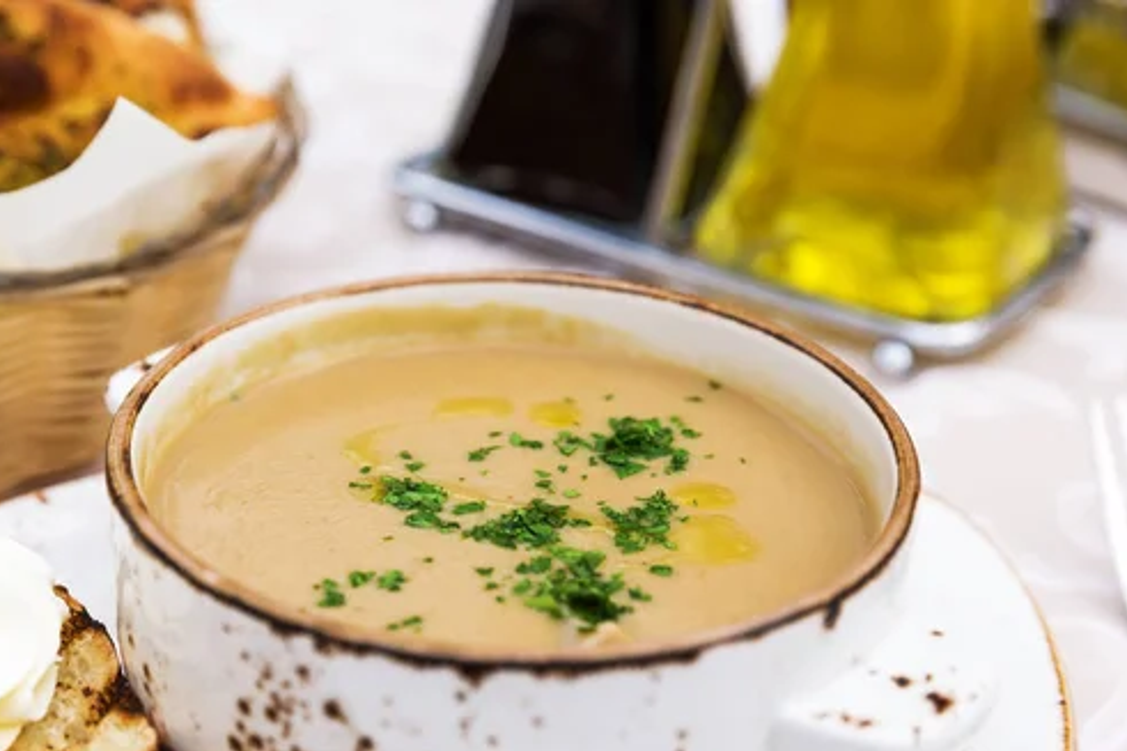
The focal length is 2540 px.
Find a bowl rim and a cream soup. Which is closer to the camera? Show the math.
Bowl rim: at (485, 657), depth ≈ 35.2 cm
Cream soup: at (510, 497), depth ≈ 42.6 cm
Comparison: 35.2 < 42.6
Answer: bowl rim
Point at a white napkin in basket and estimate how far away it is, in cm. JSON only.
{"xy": [83, 200], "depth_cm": 51.5}
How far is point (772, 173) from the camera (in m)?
0.623
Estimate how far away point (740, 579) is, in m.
0.403
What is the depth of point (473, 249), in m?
0.668
